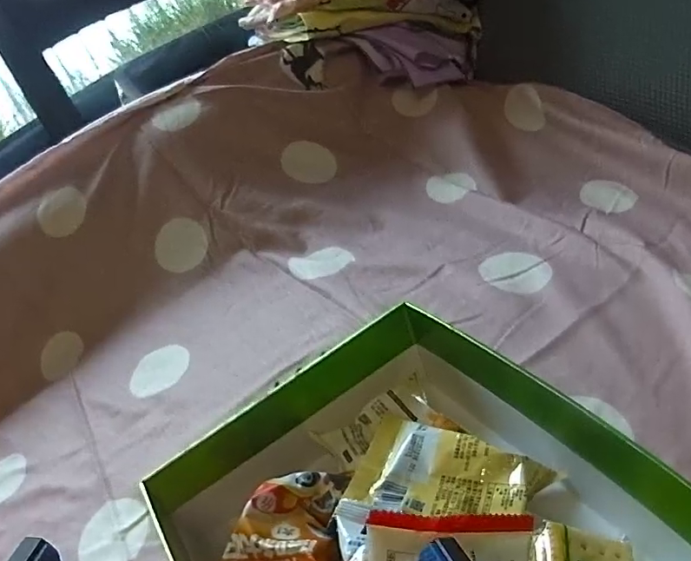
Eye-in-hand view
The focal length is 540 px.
| camera range to the surface at x=588, y=56 (cm) | 59.7 |
| the surface at x=344, y=365 distance from lens (cm) | 32.9 |
| nearest to cam (the surface at x=523, y=466|the surface at x=86, y=403) | surface at x=523, y=466 |
| distance from camera to the surface at x=121, y=331 (cm) | 57.2 |
| farther target (the surface at x=577, y=350, the surface at x=652, y=438) | surface at x=577, y=350 |
| the surface at x=86, y=403 ↔ the surface at x=652, y=438 distance (cm) | 49.8 |
